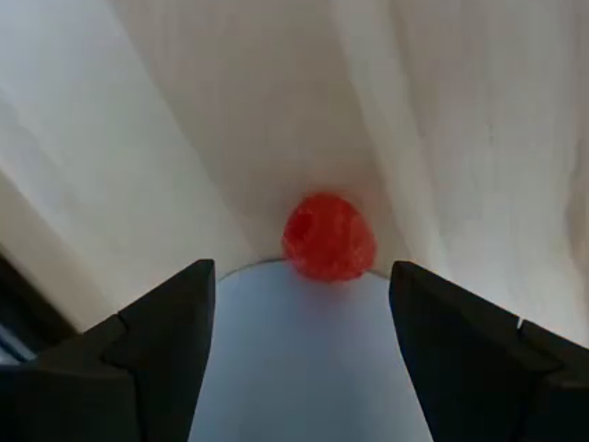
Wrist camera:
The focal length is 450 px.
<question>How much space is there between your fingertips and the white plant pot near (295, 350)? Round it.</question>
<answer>1 in</answer>
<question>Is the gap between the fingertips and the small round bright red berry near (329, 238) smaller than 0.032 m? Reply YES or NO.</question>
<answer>YES</answer>
